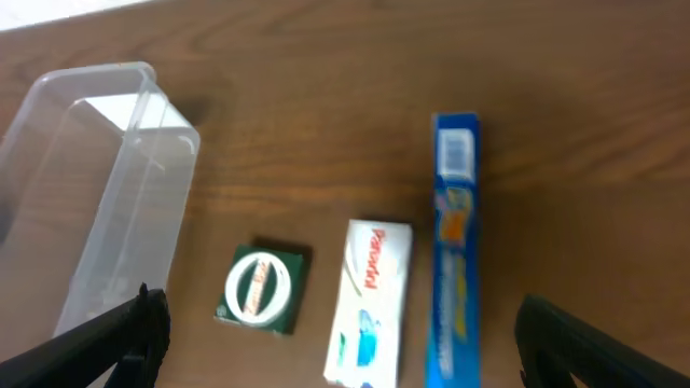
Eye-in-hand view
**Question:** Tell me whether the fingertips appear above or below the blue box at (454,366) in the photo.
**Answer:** In the photo, the fingertips are above the blue box at (454,366).

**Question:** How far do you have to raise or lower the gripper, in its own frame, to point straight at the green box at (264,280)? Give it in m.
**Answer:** It's 0.112 metres down.

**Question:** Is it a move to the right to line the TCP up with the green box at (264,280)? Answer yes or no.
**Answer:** no

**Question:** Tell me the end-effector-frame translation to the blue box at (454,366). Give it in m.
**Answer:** It's 0.054 metres to the right, 0.075 metres down and 0.046 metres forward in the gripper's frame.

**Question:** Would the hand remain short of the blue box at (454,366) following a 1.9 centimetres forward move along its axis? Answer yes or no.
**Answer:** yes

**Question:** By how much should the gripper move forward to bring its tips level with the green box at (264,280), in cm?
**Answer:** Around 15.6 centimetres to go.

